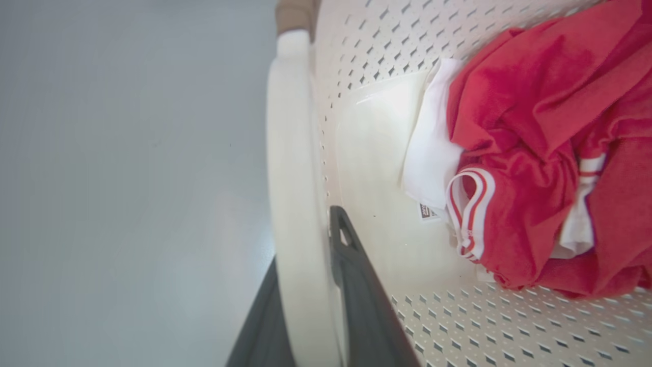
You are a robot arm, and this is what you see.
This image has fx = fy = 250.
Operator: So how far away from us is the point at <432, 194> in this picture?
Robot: 201 millimetres.
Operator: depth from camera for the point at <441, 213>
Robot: 202 millimetres.
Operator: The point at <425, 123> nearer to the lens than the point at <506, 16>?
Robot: No.
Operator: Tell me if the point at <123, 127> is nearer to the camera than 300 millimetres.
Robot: Yes.
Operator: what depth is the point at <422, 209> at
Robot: 206 millimetres.
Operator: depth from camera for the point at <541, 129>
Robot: 155 millimetres.
